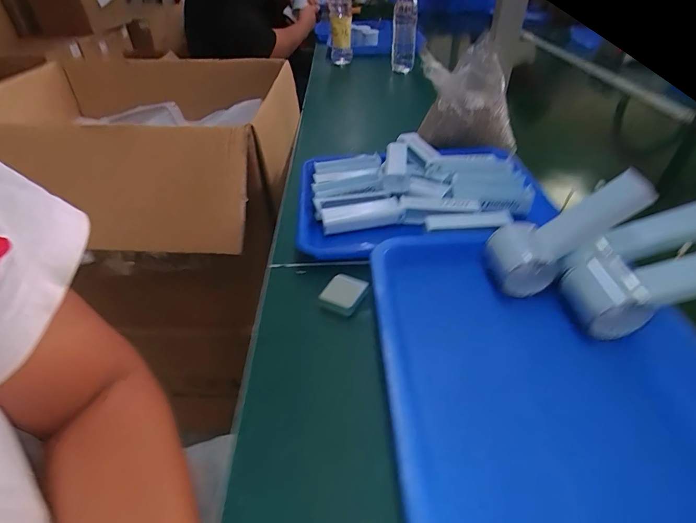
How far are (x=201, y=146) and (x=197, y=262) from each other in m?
0.165

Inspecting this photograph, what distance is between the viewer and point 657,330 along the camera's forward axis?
13.66 inches

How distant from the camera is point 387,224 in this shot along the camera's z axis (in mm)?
507

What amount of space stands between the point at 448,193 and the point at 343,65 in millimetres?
961

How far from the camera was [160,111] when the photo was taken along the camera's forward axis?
851mm

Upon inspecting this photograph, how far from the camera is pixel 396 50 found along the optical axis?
1.212 meters

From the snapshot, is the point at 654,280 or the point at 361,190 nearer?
the point at 654,280

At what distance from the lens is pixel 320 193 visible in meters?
0.532

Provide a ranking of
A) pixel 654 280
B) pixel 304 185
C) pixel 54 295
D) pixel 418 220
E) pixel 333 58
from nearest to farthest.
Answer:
pixel 54 295 → pixel 654 280 → pixel 418 220 → pixel 304 185 → pixel 333 58

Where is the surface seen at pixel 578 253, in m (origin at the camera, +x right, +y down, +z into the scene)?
(0.223, -0.008, 0.374)

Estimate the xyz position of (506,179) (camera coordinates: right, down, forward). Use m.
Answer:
(0.223, -0.116, 0.545)

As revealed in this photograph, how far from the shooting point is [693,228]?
37.6cm

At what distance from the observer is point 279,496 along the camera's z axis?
270 millimetres

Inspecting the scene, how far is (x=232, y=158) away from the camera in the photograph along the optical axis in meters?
0.536

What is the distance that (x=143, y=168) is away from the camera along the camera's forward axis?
544mm

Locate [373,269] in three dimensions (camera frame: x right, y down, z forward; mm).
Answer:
(29, 9, 436)

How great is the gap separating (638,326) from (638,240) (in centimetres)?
9.5

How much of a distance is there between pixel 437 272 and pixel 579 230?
14.4 centimetres

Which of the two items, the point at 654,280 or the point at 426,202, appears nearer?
the point at 654,280

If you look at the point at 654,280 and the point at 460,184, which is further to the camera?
the point at 460,184

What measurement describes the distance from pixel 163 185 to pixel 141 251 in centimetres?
9.8

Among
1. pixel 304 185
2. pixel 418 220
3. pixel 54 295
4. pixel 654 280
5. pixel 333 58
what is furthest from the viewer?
pixel 333 58

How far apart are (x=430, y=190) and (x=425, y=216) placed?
2.32 inches
